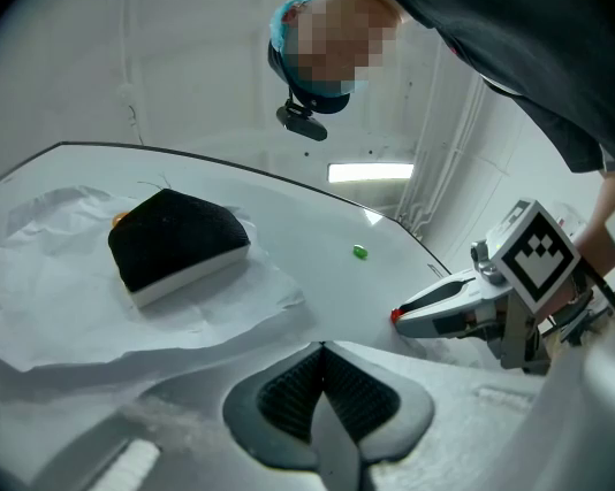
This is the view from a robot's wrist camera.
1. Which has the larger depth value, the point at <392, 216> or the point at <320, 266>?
point at <392, 216>
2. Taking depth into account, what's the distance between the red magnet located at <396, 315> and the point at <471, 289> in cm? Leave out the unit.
9.3
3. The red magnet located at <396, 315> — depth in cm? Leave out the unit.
19.2
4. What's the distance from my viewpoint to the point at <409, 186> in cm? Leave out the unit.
263.6
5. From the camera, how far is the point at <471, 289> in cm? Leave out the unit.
13.3
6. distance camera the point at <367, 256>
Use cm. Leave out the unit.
31.1
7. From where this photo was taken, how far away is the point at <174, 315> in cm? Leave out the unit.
10.1
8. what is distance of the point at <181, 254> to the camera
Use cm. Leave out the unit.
11.3
